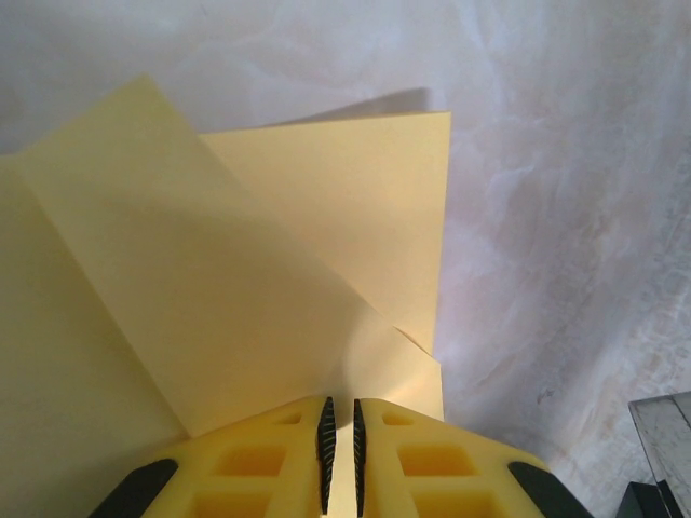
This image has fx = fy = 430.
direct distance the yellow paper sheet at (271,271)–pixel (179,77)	0.03 m.
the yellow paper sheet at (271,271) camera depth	0.07 m.
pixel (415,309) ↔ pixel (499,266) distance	0.04 m.
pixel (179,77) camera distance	0.06 m.
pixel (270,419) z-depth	0.08 m.
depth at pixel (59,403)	0.06 m.
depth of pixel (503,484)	0.06 m.
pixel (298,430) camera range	0.07 m.
